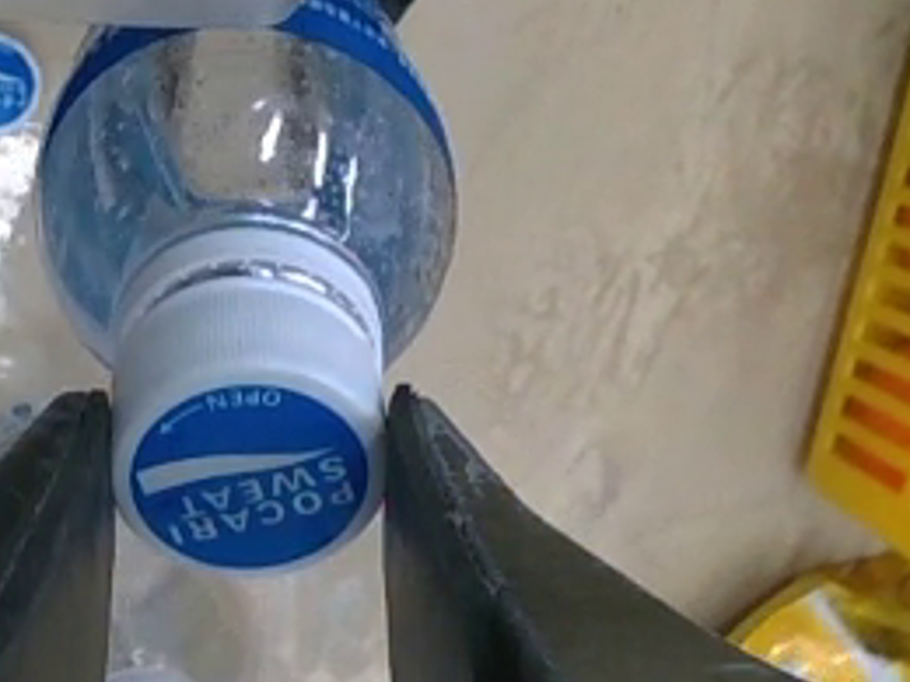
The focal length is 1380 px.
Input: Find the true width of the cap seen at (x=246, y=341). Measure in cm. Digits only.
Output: 2.8
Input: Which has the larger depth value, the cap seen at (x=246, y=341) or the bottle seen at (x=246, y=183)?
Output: bottle
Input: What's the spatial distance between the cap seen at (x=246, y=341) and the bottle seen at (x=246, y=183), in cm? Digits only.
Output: 3.2
